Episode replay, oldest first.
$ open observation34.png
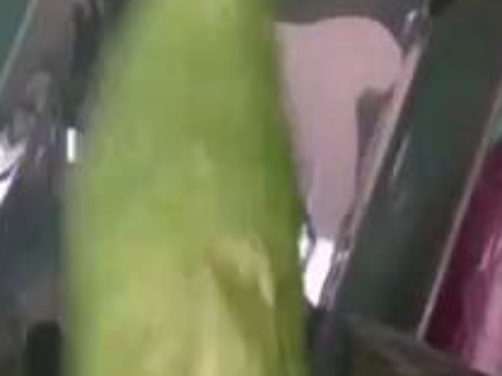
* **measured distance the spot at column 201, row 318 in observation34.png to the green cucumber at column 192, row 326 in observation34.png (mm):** 2
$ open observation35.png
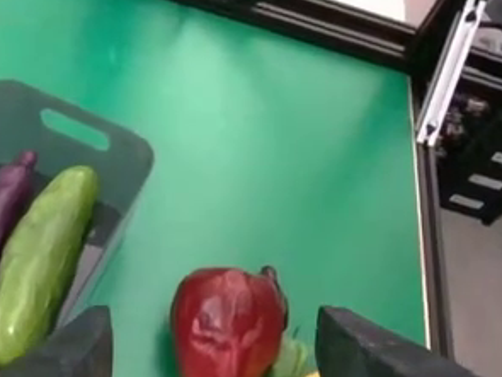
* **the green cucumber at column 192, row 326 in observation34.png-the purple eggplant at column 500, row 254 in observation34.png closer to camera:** green cucumber
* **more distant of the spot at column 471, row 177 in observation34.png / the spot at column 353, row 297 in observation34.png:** spot at column 353, row 297 in observation34.png
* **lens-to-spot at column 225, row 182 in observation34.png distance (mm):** 159
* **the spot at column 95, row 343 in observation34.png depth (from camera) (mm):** 150
